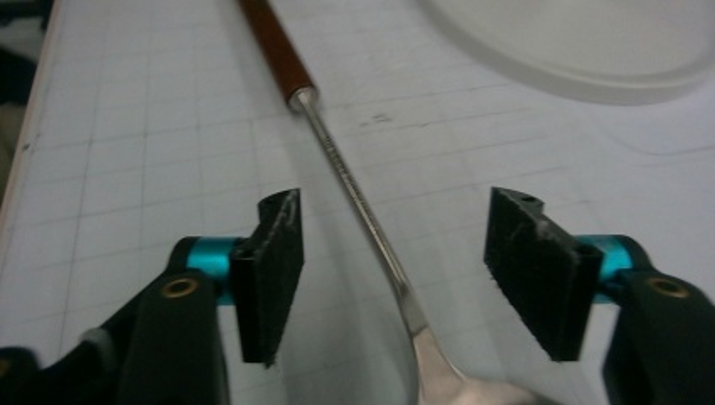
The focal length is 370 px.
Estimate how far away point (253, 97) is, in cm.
18.6
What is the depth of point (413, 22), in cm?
22.6
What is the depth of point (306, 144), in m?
0.172
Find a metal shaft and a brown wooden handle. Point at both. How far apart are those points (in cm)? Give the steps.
Metal shaft: at (304, 97), depth ≈ 17.7 cm
Brown wooden handle: at (290, 76), depth ≈ 17.9 cm
Difference in the image plane ≈ 1.3 cm
Depth difference = 17.9 − 17.7 = 0.2 cm
Total distance = √(difference in the image plane² + depth difference²) = √(1.3² + 0.2²) = 1.3 cm
